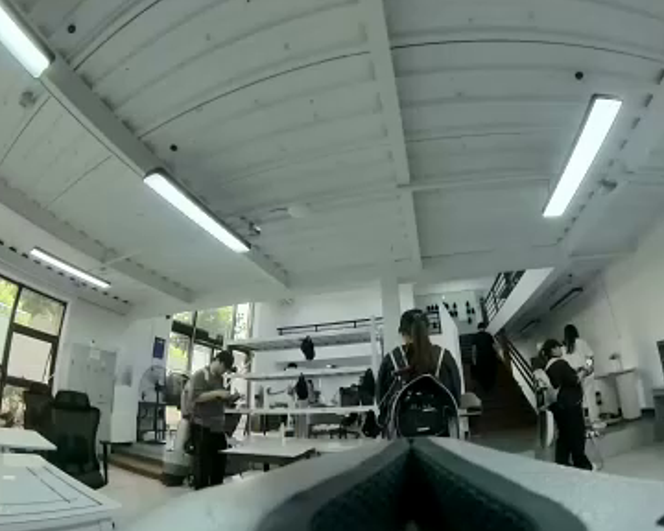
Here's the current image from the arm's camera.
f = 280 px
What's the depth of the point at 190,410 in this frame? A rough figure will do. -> The depth is 258 cm.
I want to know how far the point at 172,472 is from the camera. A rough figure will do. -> That's 281 cm.
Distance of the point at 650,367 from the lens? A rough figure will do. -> Close to 208 cm.
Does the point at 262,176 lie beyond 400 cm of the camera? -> no
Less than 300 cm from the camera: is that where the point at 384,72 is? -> yes
